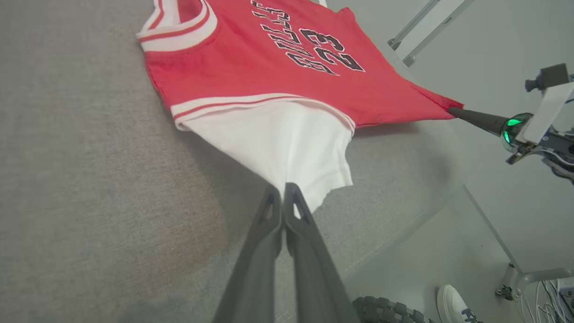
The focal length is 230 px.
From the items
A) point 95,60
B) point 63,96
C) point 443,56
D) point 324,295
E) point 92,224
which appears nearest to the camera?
point 324,295

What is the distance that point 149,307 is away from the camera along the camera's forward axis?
0.124 meters

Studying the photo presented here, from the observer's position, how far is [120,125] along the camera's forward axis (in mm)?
157

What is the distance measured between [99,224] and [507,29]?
137.7 cm

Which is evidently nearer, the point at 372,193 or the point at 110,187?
the point at 110,187

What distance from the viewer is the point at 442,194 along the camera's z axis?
36.1 cm

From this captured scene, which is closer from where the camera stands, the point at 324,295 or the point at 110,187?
the point at 324,295

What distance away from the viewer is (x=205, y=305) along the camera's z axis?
139 mm

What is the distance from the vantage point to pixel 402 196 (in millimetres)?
302

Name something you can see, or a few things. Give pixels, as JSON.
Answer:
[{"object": "knobbly tyre", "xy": [384, 314]}, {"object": "white shoe", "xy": [454, 304]}]

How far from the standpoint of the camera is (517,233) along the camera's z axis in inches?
39.38

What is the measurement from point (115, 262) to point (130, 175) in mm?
53

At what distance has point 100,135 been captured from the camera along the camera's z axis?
147 millimetres

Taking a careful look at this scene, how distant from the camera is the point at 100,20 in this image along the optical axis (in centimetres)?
19.2

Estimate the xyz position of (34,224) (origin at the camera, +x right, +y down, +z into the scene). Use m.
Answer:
(-0.132, 0.032, 0.111)

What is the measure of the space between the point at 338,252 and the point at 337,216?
36 millimetres

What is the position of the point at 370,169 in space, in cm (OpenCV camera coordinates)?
(10.8, 1.0, 29.4)

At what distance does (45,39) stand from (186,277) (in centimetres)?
19.7
